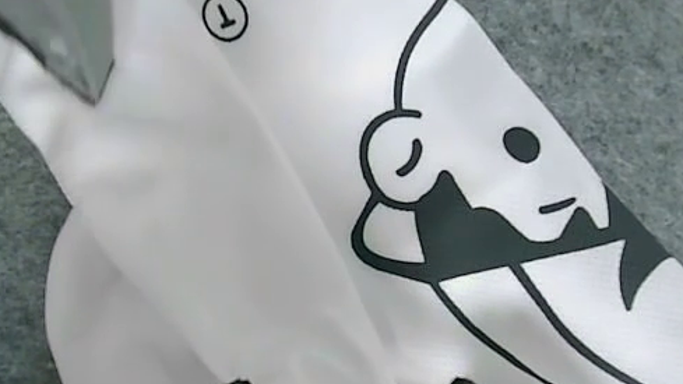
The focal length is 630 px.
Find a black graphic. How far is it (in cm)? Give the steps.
Location: (226, 17)
Opposite edges: (203, 16), (247, 16)
Apparent size = 247 - 203 = 44 px
Physical size ≈ 1.1 cm
Distance from the camera = focal length * physical size / apparent size = 630 * 1.1 / 44 = 15.8 cm
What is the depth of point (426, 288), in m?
0.153
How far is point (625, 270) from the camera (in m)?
0.156
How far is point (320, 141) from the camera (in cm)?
15.8
